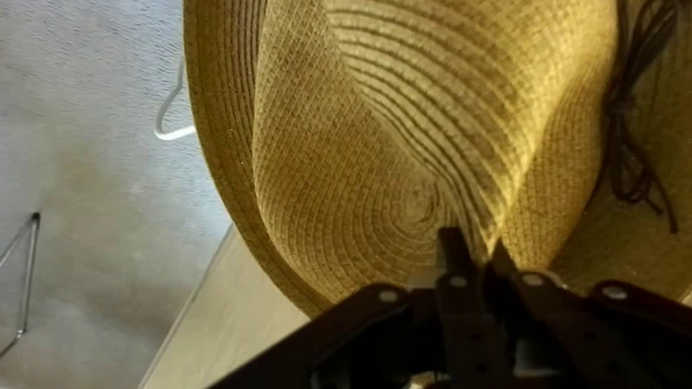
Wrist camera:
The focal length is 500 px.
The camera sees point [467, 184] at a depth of 146 mm.
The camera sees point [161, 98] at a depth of 1200 mm.
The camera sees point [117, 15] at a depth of 1111 mm.
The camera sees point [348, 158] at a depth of 196 mm.
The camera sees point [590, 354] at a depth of 89 mm.
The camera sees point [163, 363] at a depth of 304 mm.
